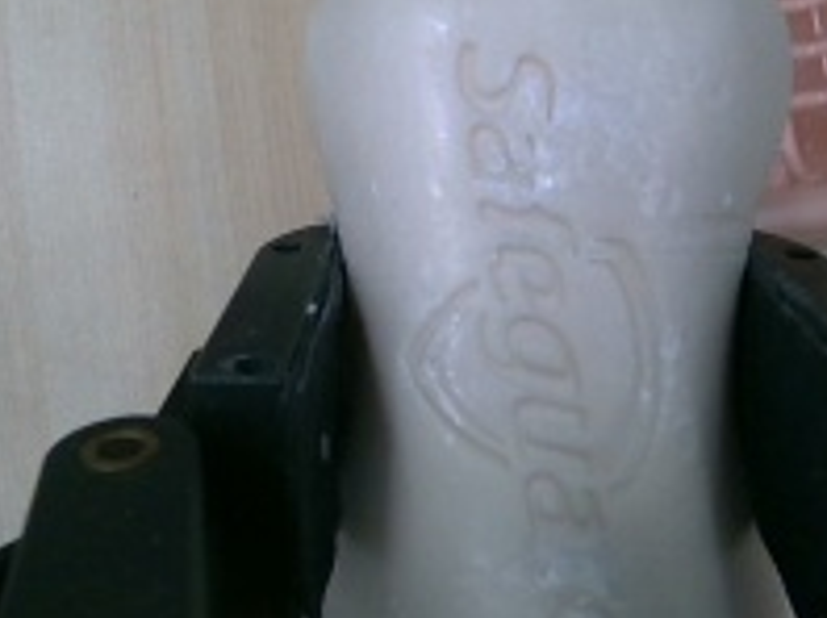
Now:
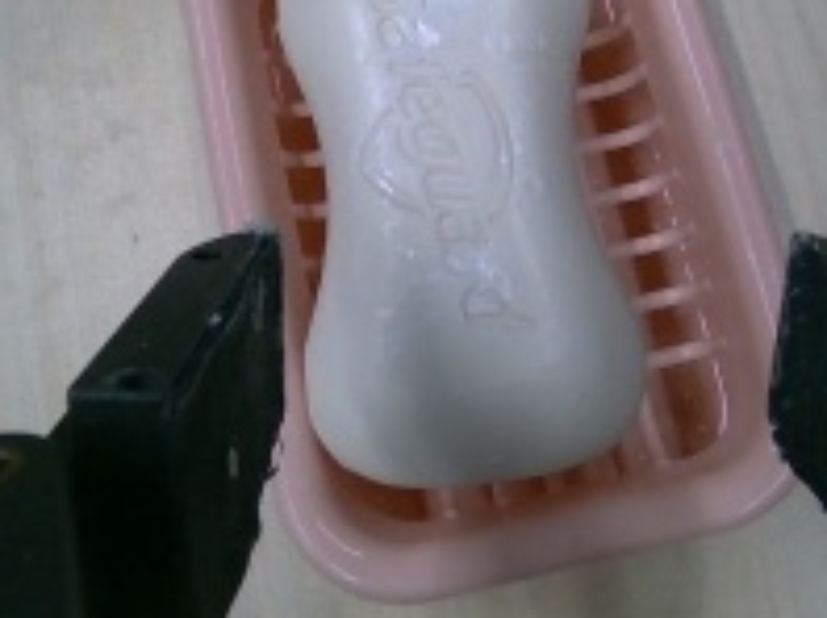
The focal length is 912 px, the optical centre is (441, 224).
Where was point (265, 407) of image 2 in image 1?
on the gripper
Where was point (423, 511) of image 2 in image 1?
hidden
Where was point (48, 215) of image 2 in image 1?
out of view
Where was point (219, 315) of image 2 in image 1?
on the gripper
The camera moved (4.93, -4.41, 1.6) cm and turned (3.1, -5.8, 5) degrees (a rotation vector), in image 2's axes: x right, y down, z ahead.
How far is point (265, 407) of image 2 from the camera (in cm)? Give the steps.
Same point in image 1: it moves with the camera, so can't triangulate
Depth ≈ 9.0 cm
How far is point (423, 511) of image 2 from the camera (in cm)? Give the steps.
Same point in image 1: hidden, so can't triangulate
Depth ≈ 14.0 cm
